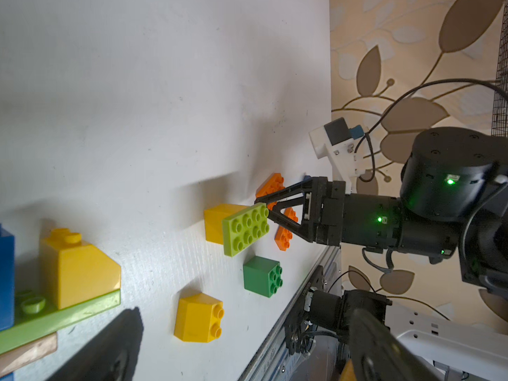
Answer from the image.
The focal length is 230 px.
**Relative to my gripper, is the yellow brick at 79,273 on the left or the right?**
Left.

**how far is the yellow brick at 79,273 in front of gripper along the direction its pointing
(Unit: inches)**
Approx. 1.1 inches.

